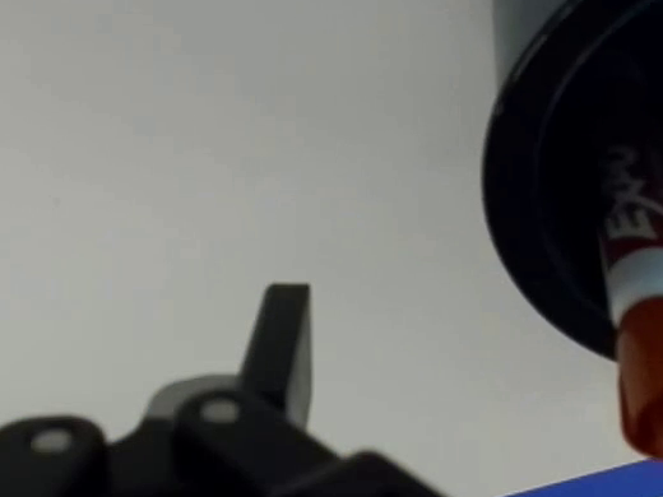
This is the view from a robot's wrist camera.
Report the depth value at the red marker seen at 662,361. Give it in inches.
5.8 in

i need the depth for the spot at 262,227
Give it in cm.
29.7 cm

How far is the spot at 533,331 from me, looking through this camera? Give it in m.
0.312 m

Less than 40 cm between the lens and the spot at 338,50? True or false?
True

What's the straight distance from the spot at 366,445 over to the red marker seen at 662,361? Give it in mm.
218 mm

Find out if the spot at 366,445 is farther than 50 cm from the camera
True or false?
False

